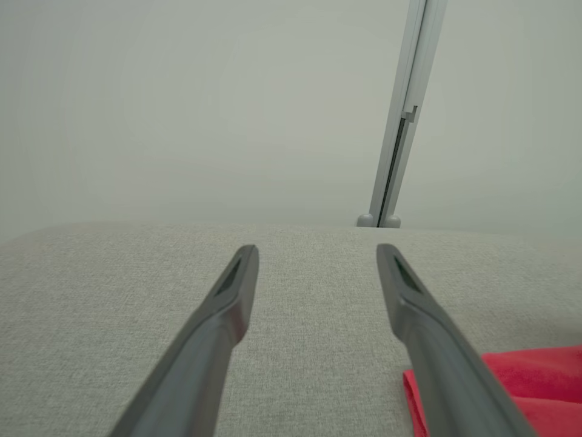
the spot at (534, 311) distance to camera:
24.9 cm
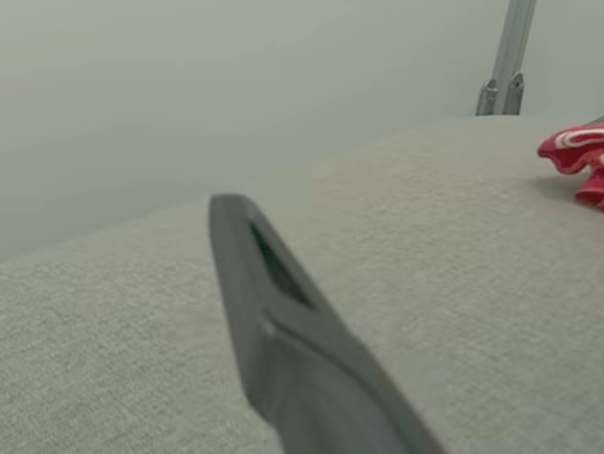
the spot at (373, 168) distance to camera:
48.5 cm
